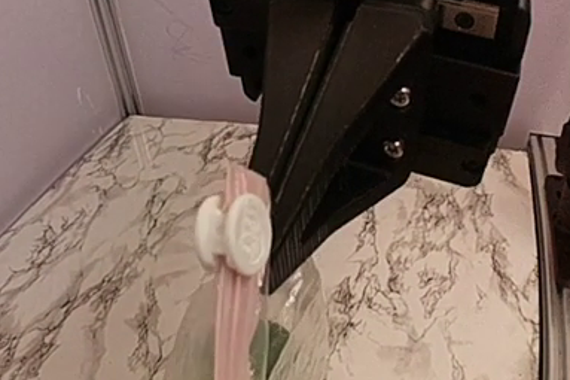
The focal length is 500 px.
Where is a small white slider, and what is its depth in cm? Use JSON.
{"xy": [235, 236], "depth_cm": 9.2}
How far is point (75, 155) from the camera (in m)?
0.86
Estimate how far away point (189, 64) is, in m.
0.88
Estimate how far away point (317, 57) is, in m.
0.12
